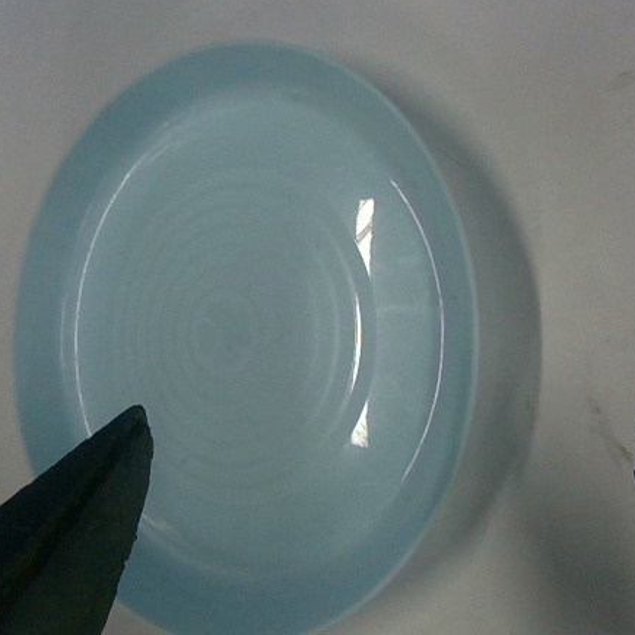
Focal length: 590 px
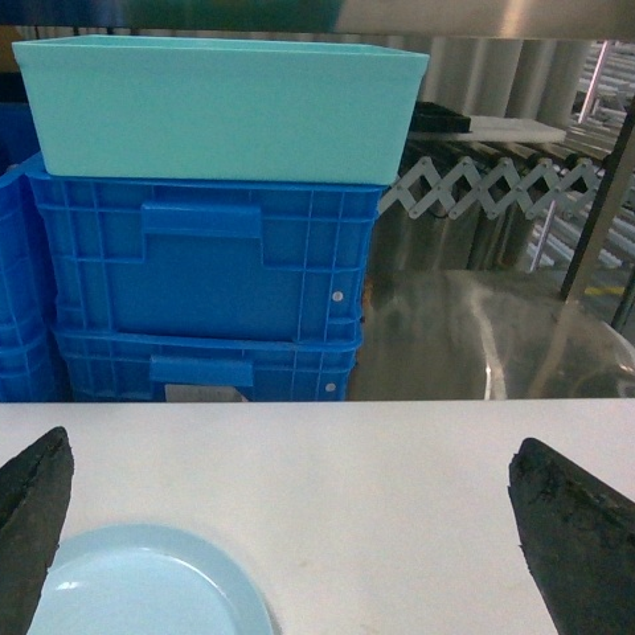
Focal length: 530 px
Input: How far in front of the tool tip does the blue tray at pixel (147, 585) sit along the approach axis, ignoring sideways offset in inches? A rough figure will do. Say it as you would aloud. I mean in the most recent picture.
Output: Six inches.
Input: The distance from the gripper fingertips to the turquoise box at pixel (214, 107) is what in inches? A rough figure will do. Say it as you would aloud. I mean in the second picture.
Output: Fifteen inches.
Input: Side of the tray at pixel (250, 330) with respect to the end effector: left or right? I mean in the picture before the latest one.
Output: Left.
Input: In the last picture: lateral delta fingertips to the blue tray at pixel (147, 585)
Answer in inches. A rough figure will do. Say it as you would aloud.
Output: Left: three inches.
